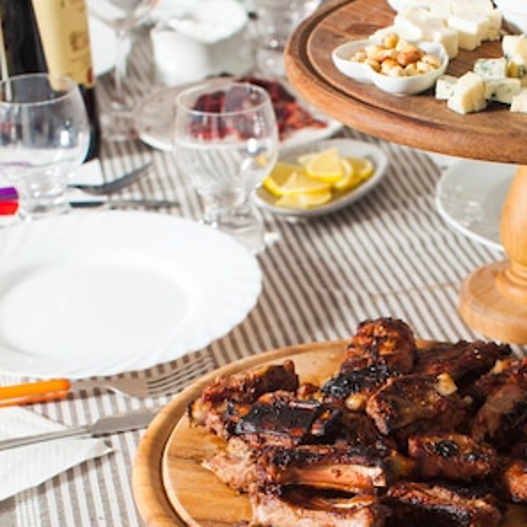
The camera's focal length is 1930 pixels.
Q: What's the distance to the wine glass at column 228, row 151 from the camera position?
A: 1.64 meters
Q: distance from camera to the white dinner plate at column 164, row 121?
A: 1.89 meters
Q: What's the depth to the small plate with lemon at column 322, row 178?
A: 1.76 meters
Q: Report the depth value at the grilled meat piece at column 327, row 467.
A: 1.31 meters
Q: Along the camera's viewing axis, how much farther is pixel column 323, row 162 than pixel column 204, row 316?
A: 0.24 meters
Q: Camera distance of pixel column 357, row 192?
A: 1.76 meters
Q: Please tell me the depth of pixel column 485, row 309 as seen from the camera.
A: 1.58 meters
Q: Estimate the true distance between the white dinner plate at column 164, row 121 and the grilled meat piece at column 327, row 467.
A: 0.70 meters
